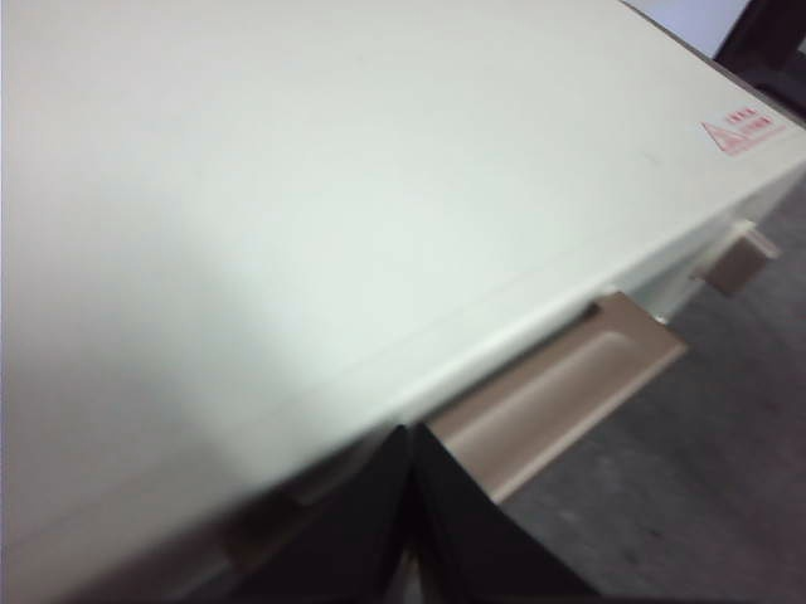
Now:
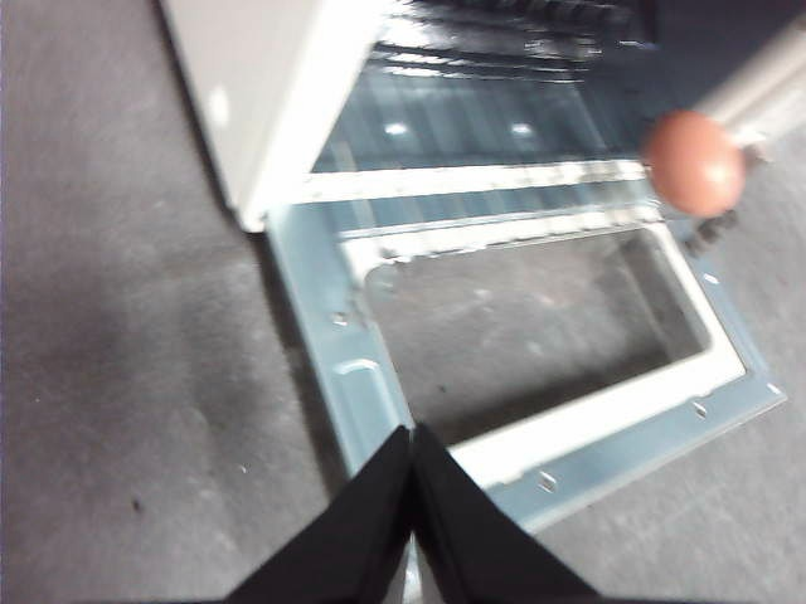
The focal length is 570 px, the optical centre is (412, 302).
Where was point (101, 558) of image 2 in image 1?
out of view
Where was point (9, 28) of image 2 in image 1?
out of view
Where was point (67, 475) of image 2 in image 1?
out of view
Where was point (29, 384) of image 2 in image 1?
out of view
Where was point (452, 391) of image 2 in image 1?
out of view
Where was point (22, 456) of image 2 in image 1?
out of view
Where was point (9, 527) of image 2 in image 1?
out of view
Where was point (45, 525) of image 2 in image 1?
out of view
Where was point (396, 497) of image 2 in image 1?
on the gripper
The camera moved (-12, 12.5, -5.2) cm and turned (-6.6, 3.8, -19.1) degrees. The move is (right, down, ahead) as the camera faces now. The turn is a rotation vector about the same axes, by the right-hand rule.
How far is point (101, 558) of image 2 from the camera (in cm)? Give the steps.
Same point in image 1: out of view, so can't triangulate
Depth by eye ≈ 20.4 cm
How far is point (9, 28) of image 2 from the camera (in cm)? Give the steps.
Same point in image 1: out of view, so can't triangulate
Depth by eye ≈ 27.7 cm
